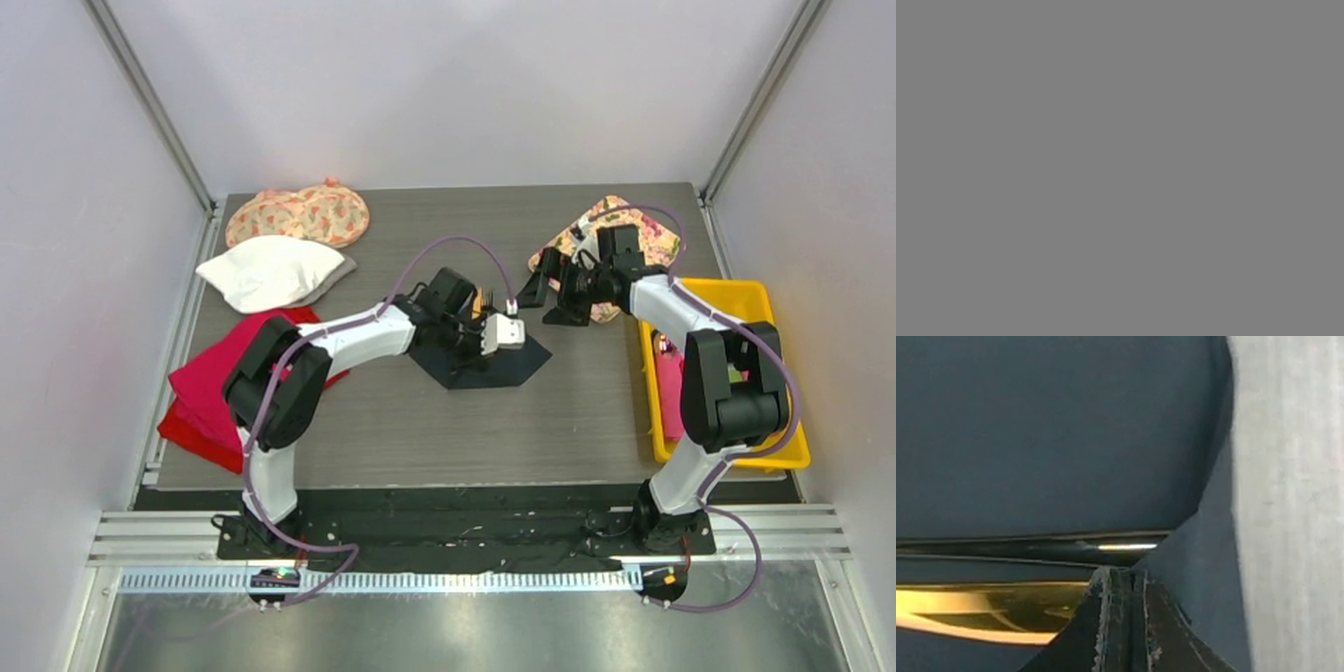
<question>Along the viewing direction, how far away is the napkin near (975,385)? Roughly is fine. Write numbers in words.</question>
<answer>One hundred eighty-five millimetres.</answer>
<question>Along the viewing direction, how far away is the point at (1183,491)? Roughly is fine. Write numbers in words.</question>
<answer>One hundred eighty-two millimetres.</answer>
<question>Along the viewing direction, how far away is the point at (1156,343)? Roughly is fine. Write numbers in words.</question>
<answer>One hundred eighty millimetres.</answer>
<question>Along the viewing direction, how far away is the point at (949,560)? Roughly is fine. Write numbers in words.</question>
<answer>One hundred ninety millimetres.</answer>
